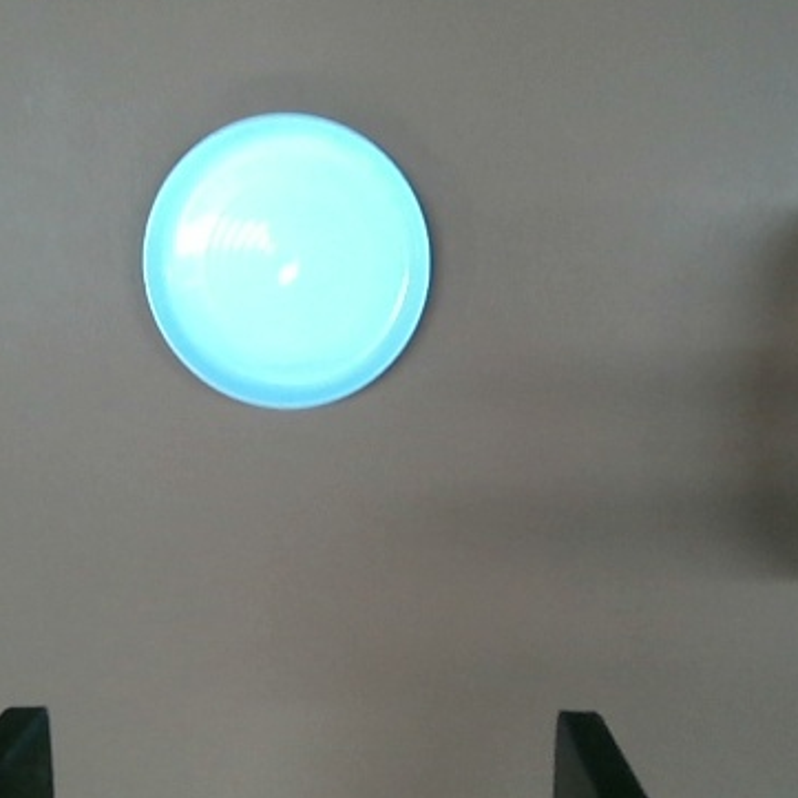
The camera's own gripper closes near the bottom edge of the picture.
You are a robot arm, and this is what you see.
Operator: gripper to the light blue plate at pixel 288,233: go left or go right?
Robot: left
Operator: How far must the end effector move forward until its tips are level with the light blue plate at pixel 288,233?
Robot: 41.3 centimeters
